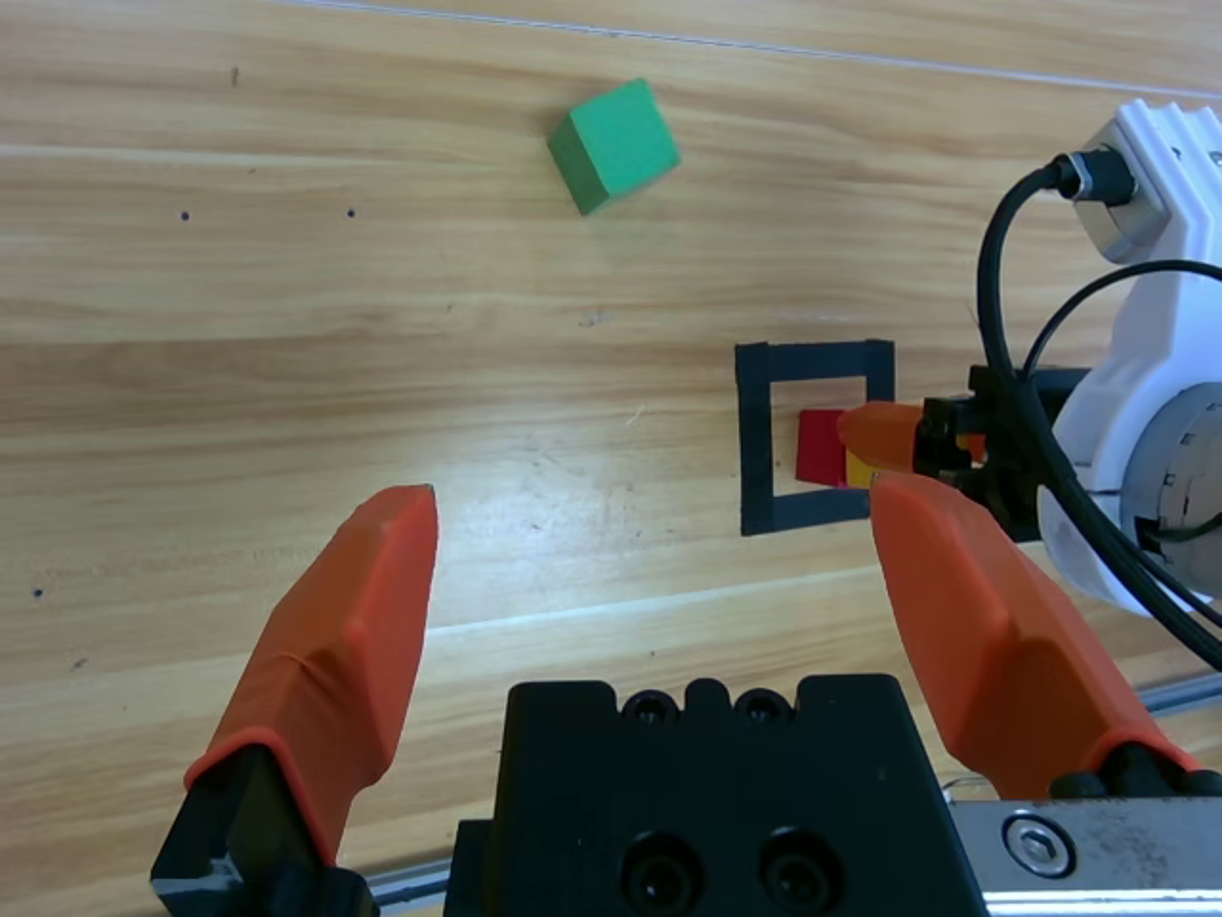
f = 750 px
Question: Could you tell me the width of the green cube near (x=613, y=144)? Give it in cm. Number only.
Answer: 5.4

